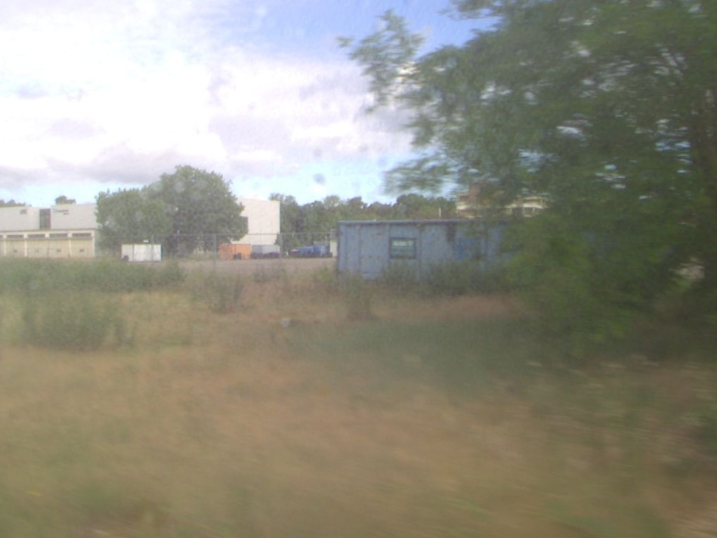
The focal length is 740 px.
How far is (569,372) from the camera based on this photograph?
7167 mm

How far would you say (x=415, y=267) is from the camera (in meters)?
17.7

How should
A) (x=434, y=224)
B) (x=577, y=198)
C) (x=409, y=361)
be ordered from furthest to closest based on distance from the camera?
(x=434, y=224) → (x=409, y=361) → (x=577, y=198)

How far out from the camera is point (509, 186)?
6.98m

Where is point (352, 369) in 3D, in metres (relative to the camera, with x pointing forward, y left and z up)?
(7.85, 0.08, -1.01)

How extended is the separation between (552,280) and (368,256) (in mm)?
12383

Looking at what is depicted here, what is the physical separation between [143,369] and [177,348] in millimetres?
1738

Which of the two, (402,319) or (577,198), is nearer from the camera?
(577,198)

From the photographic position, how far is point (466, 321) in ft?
32.8

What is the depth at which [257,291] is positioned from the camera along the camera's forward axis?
16.9 metres

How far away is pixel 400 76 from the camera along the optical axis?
8250 millimetres

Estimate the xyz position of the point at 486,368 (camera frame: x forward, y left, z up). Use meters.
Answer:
(7.35, -1.19, -0.91)

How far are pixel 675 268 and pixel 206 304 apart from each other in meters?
10.1

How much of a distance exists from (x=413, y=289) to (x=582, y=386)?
9.71 m

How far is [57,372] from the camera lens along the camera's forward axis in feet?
26.9

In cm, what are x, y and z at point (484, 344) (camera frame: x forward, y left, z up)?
(866, -139, -82)

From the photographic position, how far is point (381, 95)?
28.8ft

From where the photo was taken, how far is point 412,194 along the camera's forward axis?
7.35 meters

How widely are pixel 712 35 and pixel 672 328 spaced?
544 centimetres

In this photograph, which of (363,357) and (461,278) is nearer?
(363,357)

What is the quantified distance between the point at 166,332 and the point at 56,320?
2.18 m

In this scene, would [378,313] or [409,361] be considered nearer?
[409,361]

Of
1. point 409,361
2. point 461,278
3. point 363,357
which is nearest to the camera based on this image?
point 409,361
